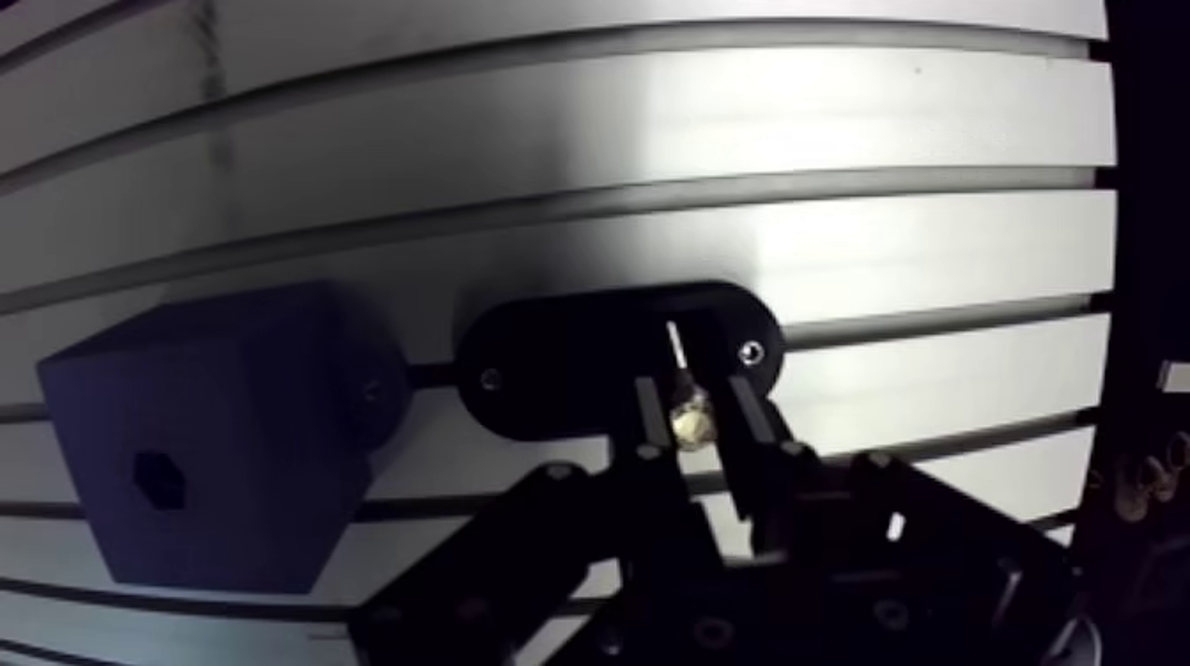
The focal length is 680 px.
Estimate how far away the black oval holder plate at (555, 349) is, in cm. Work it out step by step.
True size ≈ 10.2 cm
Opposite edges: (458, 378), (782, 344)
Size in pixels = sqrt((782 - 458)^2 + (378 - 344)^2) = 326 px
Depth = focal length * true size / size in pixels = 680 * 10.2 / 326 = 21.3 cm
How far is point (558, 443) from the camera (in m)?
0.229
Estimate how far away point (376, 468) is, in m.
0.233
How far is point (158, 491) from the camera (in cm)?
16.0
